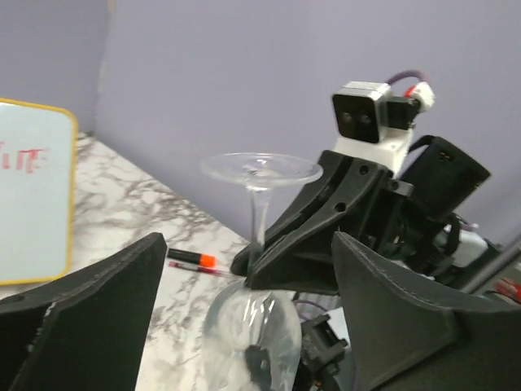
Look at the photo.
What about the stem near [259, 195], within 0.8 inches of the jaw tips? Return a boolean.
False
